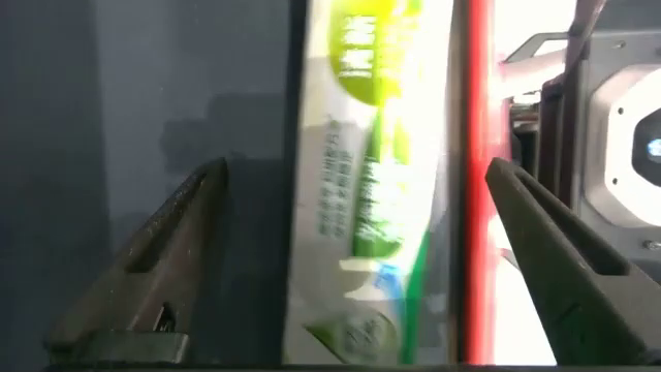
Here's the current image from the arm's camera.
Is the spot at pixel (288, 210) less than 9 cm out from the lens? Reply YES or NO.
NO
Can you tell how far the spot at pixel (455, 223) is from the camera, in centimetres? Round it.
13 cm
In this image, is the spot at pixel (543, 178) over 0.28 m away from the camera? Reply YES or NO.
YES
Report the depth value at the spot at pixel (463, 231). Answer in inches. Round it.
5 in
